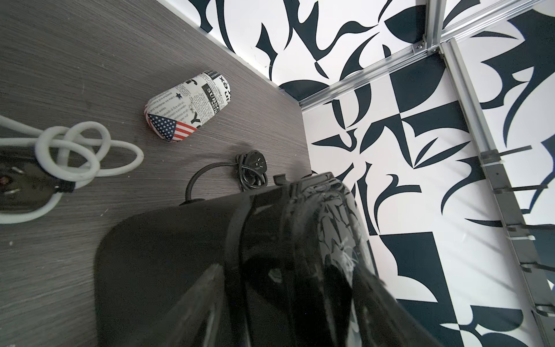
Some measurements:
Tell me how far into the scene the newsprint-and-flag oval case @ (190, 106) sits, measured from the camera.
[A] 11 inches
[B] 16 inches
A
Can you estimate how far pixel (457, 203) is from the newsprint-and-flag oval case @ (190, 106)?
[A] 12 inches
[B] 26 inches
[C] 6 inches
B
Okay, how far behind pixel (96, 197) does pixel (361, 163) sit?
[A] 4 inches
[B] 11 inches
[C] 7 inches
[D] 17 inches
D
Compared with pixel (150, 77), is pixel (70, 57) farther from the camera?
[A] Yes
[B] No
B
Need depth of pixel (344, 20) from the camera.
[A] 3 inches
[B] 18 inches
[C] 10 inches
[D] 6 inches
B
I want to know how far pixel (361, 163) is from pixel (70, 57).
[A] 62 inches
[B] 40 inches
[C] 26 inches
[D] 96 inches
C
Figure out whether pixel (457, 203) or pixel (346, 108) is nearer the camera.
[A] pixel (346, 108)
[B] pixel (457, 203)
B
